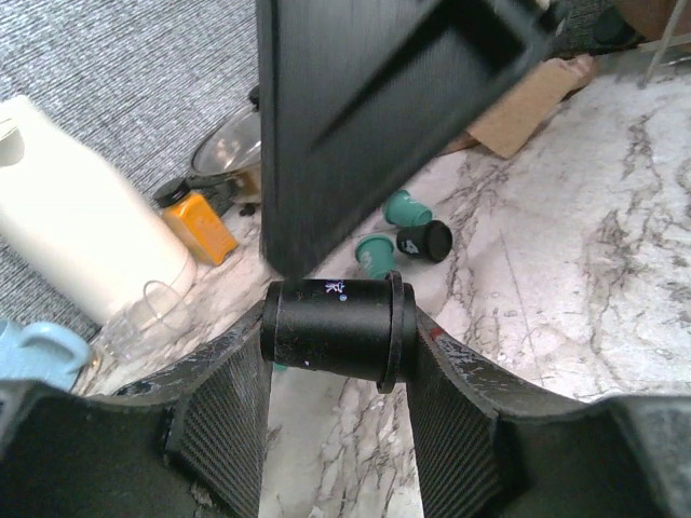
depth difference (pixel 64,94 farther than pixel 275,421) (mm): 206
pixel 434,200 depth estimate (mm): 437
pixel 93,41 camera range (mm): 535
